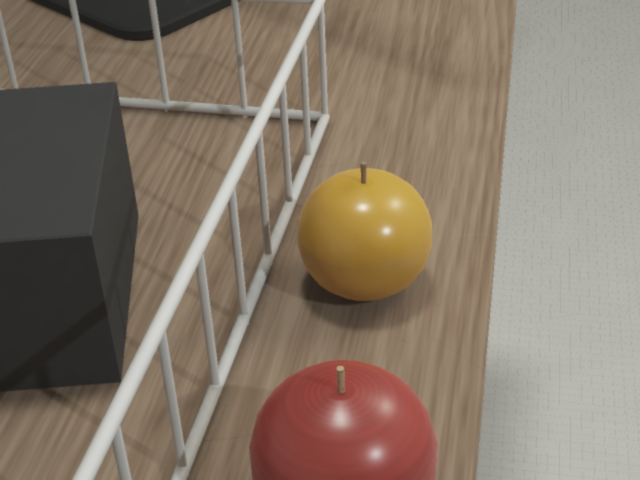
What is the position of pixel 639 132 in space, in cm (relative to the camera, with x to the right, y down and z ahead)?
(56.5, -19.0, 190.6)

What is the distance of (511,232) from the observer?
1.68 metres

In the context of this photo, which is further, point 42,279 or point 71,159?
point 71,159

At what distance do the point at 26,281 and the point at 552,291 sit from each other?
1229 millimetres

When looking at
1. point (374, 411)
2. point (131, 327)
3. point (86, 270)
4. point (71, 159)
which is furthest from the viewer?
point (131, 327)

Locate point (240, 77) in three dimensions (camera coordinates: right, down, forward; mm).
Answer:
(-46, -93, 619)

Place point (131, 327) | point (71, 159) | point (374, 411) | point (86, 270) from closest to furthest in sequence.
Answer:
1. point (374, 411)
2. point (86, 270)
3. point (71, 159)
4. point (131, 327)

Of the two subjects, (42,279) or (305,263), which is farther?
(305,263)

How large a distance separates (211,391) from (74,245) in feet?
0.27

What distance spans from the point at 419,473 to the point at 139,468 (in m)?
0.12

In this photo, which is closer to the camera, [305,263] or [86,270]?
[86,270]

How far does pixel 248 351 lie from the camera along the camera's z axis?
47.1cm

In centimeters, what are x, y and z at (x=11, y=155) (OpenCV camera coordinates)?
(-13.2, -3.6, 45.9)

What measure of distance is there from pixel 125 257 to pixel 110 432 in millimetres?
178

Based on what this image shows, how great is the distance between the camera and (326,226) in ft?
1.52

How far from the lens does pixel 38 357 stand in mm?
446

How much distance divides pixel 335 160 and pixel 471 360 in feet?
0.57

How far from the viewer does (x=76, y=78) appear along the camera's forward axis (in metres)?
0.68

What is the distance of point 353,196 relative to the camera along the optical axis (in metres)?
0.47

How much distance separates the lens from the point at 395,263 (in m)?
0.47

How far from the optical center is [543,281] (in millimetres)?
1582

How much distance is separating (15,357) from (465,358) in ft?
0.62

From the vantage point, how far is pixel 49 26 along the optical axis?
2.449ft
